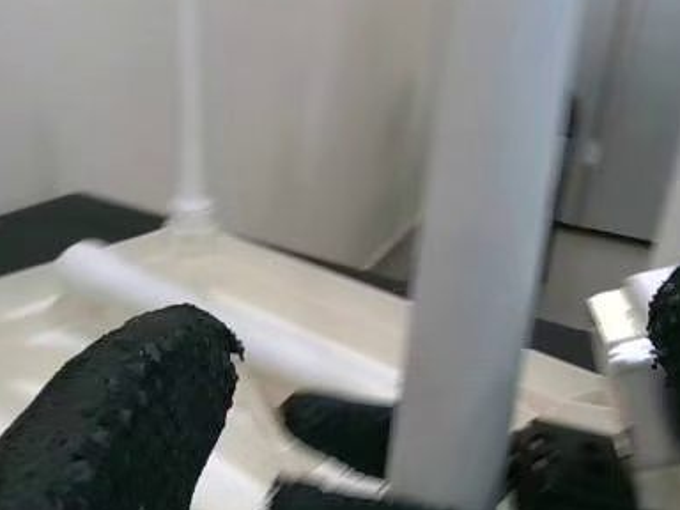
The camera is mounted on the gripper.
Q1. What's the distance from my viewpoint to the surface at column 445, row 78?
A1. Looks like 18.7 cm.

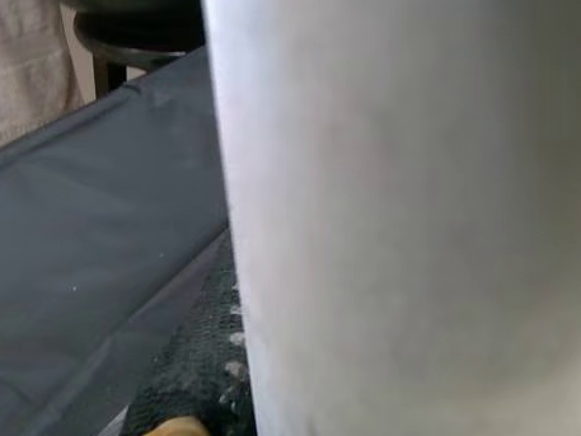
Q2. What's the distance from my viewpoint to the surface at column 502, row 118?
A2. Looks like 4.4 cm.

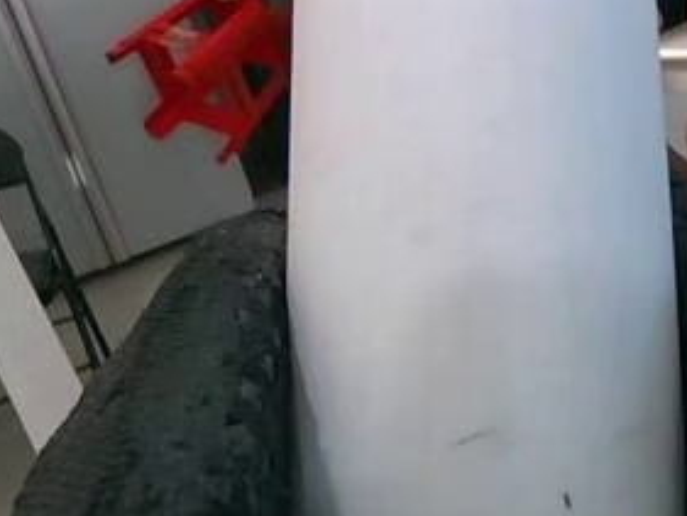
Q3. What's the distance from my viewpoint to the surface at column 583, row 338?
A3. Looks like 7.0 cm.

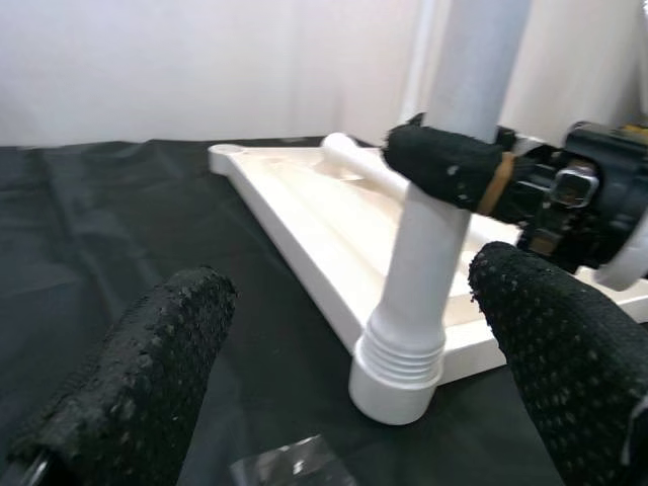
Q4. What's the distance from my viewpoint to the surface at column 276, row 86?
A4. Looks like 85.5 cm.

